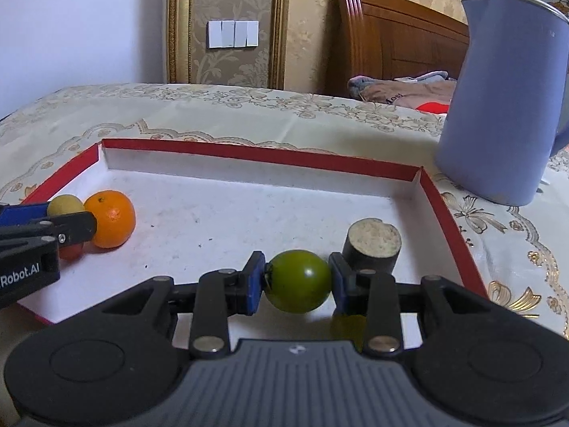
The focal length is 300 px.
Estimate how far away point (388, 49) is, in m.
1.16
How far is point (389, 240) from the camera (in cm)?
16.4
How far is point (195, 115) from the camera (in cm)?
41.8
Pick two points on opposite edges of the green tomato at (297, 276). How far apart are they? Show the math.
Real span ≈ 2.9 cm
Endpoints: (297, 249), (297, 314)
Apparent span = 314 - 249 = 65 px
